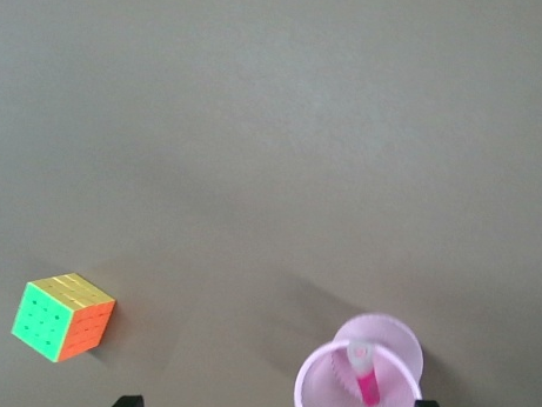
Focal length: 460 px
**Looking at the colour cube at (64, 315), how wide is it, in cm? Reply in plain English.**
That'd be about 8.7 centimetres.

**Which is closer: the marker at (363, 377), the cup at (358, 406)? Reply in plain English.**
The marker is in front.

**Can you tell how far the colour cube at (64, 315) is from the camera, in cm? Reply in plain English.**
43.1 centimetres from the camera.

